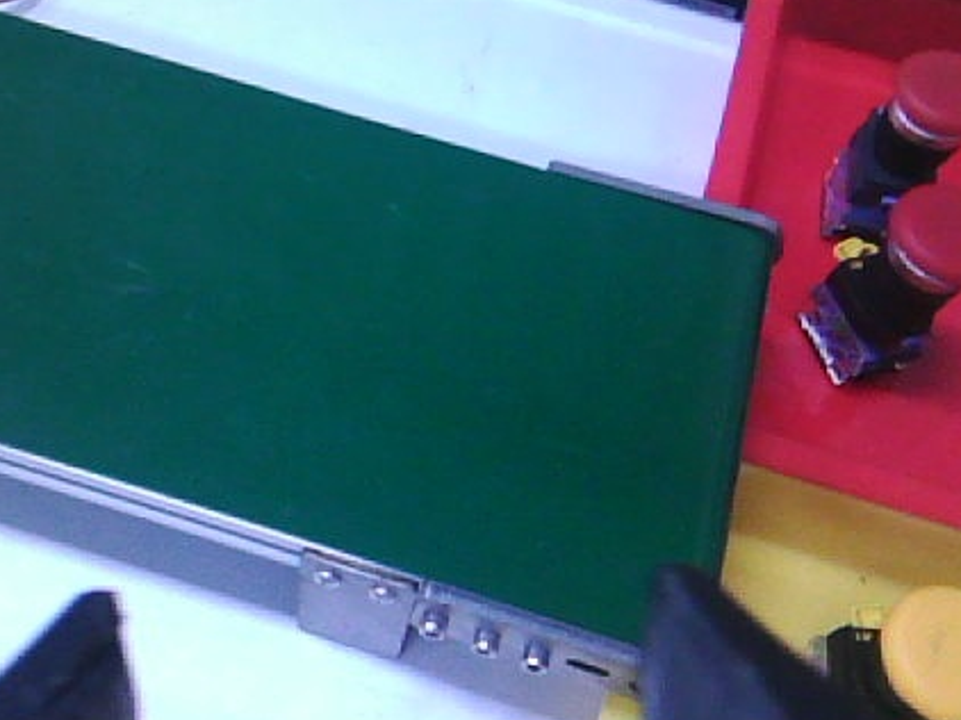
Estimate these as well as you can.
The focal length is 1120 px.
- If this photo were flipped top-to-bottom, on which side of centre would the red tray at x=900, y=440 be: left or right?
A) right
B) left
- A
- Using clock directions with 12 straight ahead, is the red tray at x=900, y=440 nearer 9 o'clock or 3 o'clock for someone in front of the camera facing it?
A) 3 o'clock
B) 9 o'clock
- B
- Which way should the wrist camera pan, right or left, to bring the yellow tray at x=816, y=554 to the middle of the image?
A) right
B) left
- A
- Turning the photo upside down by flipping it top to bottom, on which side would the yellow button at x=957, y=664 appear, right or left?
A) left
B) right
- B
